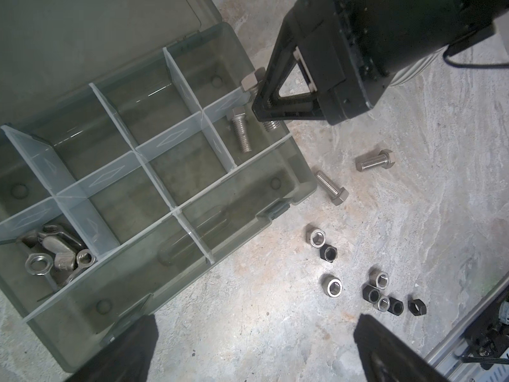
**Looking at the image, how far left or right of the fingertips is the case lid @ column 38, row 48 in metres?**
left: 0.226 m

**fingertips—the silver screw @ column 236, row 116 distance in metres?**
0.220 m

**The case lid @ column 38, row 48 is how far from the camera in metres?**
0.225 m

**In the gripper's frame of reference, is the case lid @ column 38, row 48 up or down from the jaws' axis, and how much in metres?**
up: 0.123 m

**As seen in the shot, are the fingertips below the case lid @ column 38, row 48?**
yes

